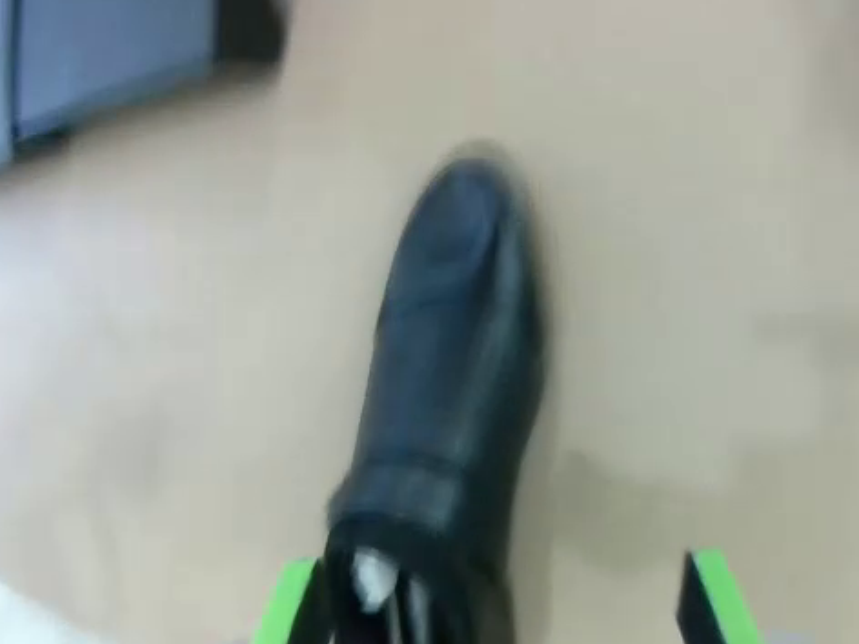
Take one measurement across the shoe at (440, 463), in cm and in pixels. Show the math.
True span: about 6.9 cm
Endpoints: (353, 455), (518, 472)
Span in pixels = sqrt((518 - 353)^2 + (472 - 455)^2) = 166 px
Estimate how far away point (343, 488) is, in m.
0.261
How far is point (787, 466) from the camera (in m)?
0.276
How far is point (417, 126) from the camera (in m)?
0.328
